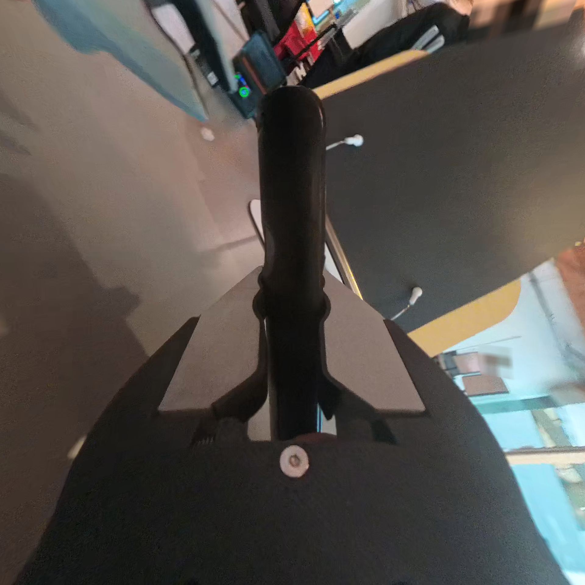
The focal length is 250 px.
**So is the spot at column 297, row 336 further from the camera than 0.04 m, would you say? True or false?**
True

**So is the spot at column 55, row 27 further from the camera than 0.2 m, would you say? True or false?**
False

**So is the spot at column 186, row 93 further from the camera than 0.2 m, would you say? True or false?**
False

**So is the spot at column 0, row 498 further from the camera than 0.2 m, would you say? True or false?**
False

